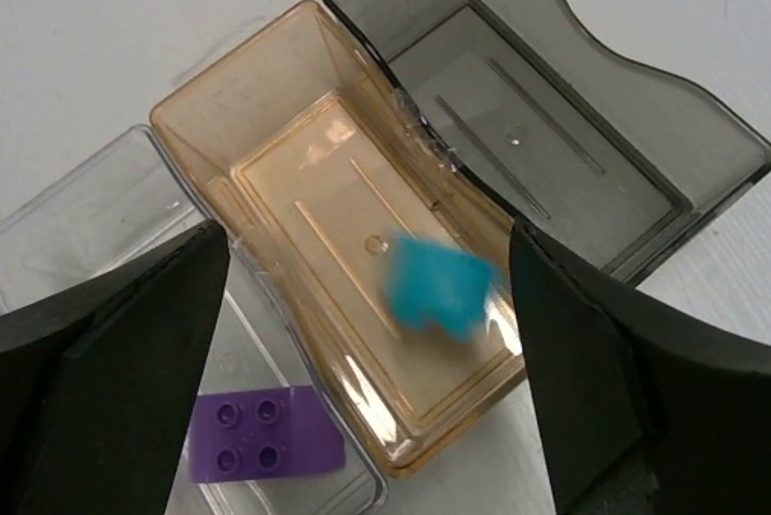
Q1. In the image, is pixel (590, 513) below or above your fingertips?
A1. Pixel (590, 513) appears below the fingertips in the image.

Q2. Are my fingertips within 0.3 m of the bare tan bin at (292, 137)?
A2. yes

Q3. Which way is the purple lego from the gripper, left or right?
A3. Confirmed: left.

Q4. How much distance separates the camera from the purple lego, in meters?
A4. 0.223 m from the camera.

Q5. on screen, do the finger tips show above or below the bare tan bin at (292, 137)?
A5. In the photo, the finger tips are below the bare tan bin at (292, 137).

